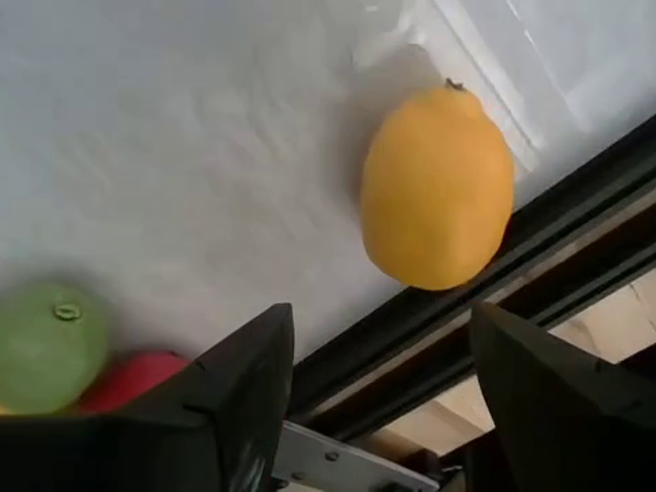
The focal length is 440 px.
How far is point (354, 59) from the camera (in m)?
0.154
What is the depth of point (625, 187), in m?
0.197
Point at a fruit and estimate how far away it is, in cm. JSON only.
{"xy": [435, 187], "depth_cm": 14.2}
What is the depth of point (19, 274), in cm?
18.6
